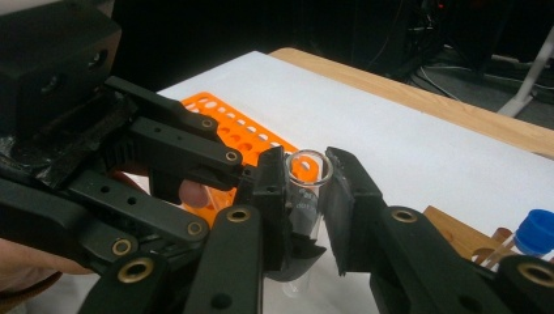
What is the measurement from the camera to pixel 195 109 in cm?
39.6

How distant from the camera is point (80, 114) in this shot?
0.118 metres

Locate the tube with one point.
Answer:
(307, 169)

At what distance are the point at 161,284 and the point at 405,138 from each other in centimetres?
38.0

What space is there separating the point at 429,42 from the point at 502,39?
0.427 metres

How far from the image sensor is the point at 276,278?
0.113 m

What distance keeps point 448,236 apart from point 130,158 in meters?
0.186

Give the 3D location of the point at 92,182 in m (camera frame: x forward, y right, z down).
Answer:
(0.104, -0.068, 0.010)

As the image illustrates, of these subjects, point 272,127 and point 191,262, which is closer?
point 191,262

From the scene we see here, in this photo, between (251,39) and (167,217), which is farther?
(251,39)

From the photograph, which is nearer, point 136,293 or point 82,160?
point 136,293

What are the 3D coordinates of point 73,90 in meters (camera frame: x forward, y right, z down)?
(0.115, -0.082, -0.027)

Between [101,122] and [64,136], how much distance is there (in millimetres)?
15

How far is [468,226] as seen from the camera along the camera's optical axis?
0.177 meters

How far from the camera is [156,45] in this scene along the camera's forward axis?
1.065 meters

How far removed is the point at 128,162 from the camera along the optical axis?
13.9cm

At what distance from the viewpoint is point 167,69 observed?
1137mm

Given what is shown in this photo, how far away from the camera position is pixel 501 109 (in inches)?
54.28
